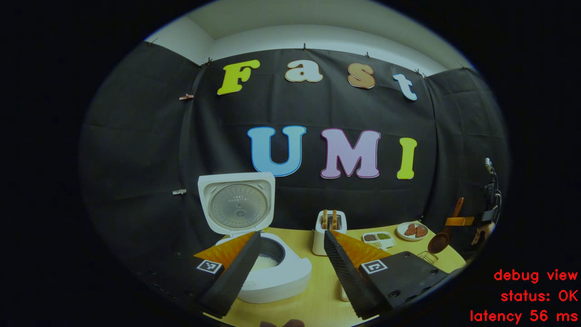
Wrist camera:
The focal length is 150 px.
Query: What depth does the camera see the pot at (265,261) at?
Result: approx. 417 mm
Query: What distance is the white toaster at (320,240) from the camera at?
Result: approx. 487 mm
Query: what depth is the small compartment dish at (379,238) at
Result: approx. 526 mm
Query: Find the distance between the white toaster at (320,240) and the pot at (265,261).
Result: approx. 231 mm
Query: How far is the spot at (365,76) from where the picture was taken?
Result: approx. 684 mm
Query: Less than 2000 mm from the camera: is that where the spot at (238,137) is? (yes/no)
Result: yes
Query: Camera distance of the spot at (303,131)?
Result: approx. 761 mm
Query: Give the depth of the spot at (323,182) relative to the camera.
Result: approx. 771 mm
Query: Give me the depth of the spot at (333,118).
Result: approx. 738 mm
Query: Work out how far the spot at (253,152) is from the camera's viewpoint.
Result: approx. 795 mm
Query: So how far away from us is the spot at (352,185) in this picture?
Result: approx. 754 mm
